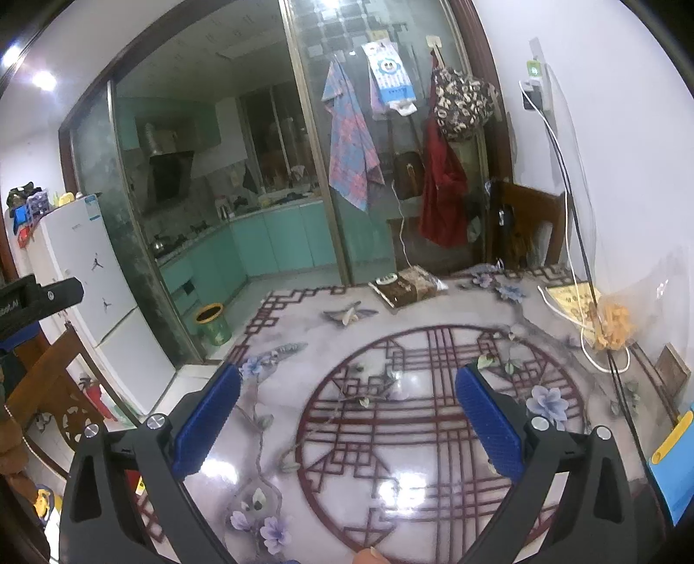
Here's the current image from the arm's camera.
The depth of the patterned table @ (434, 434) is 12.0 inches.
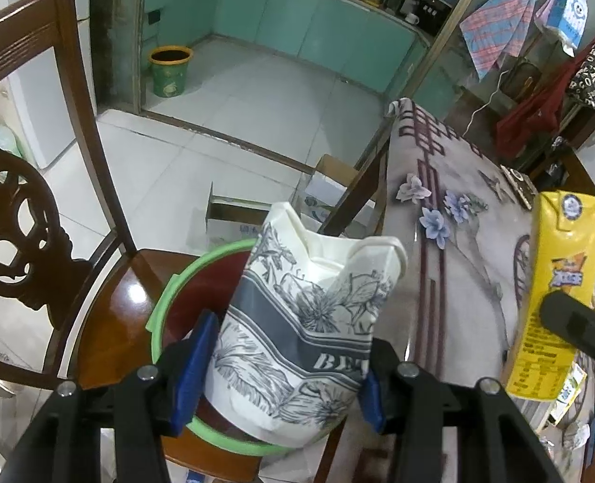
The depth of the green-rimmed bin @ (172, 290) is 11.5 inches.
